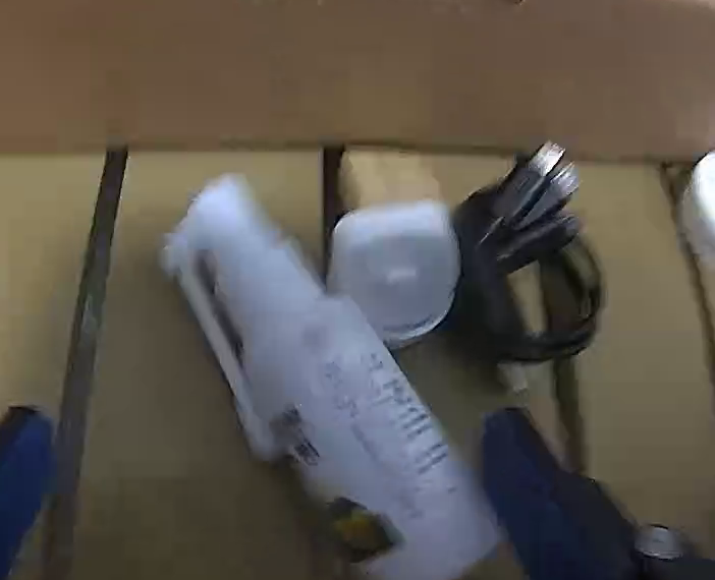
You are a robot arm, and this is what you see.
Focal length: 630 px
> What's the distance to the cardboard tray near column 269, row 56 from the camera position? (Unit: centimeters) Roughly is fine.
13 cm
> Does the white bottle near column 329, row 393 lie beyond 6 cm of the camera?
yep
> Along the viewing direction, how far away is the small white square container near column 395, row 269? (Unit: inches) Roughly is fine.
5 in
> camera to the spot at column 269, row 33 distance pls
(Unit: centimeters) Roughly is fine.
12 cm
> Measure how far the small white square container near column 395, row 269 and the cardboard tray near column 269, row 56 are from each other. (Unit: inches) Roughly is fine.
2 in
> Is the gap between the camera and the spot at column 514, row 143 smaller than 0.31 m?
yep
